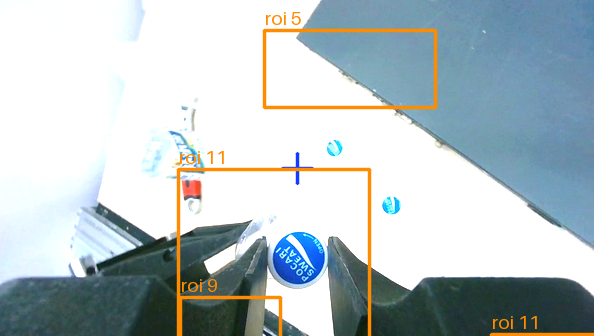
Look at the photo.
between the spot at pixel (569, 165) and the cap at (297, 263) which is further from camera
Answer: The spot at pixel (569, 165).
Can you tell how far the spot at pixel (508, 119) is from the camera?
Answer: 31.9 cm.
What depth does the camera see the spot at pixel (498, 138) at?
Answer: 32.2 cm.
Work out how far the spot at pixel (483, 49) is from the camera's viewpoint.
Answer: 33.1 cm.
